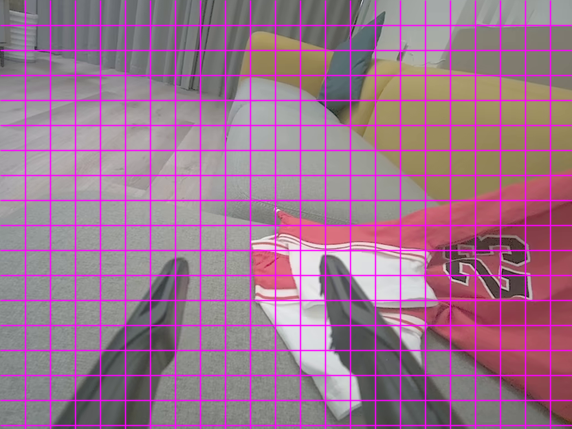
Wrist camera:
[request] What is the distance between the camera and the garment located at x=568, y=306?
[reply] 12.2 inches
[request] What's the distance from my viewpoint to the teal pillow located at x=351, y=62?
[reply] 73.2 inches
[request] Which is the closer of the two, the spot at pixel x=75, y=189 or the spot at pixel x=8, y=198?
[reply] the spot at pixel x=8, y=198
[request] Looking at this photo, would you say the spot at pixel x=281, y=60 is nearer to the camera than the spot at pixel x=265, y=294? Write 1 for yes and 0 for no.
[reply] 0
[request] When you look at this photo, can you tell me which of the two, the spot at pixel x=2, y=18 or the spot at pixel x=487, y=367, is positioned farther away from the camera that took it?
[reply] the spot at pixel x=2, y=18
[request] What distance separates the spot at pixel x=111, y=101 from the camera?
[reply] 89.0 inches
